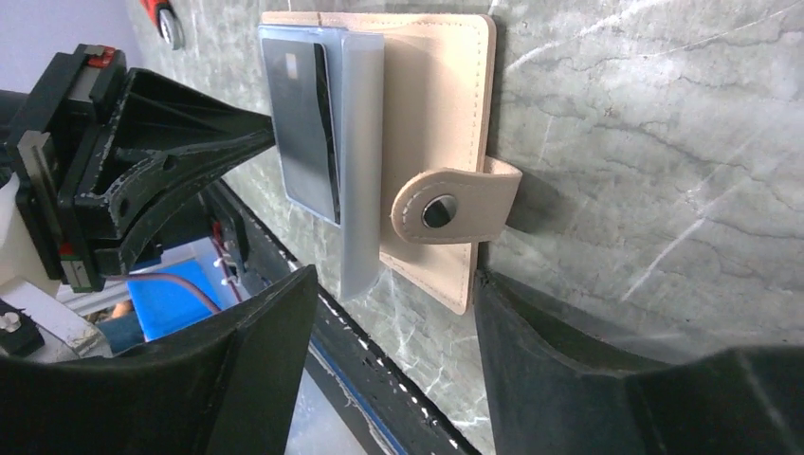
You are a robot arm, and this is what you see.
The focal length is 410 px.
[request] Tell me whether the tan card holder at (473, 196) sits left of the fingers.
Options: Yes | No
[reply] No
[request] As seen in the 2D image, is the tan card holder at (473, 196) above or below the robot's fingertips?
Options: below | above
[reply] above
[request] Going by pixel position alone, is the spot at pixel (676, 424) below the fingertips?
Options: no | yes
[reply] yes
